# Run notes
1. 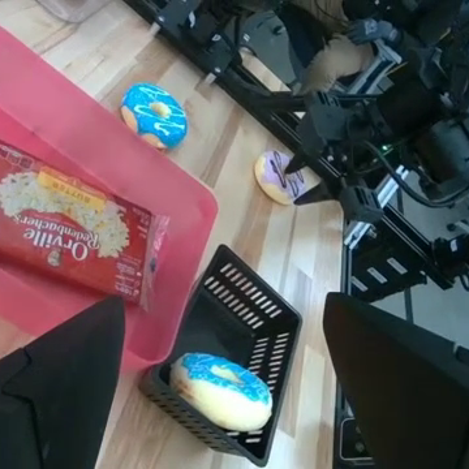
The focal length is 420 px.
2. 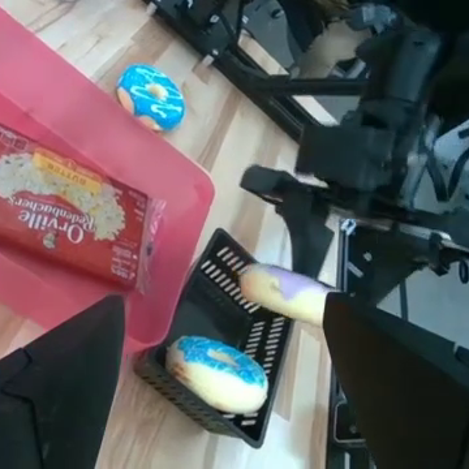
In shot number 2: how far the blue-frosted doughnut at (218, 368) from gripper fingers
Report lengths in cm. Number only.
21.4
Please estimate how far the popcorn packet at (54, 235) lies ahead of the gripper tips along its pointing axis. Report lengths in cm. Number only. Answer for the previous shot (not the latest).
22.1
